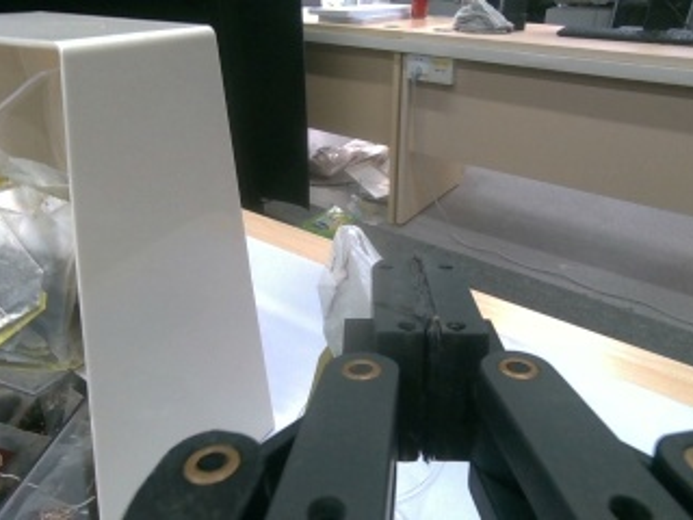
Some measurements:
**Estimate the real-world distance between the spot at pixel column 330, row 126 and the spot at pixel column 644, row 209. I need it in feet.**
4.7

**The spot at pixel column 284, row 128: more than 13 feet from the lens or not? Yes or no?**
no

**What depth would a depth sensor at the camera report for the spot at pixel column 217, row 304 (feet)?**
0.8

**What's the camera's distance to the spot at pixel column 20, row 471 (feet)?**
0.8

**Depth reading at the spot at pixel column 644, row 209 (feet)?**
6.7

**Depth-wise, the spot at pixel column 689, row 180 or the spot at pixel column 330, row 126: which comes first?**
spot at pixel column 689, row 180

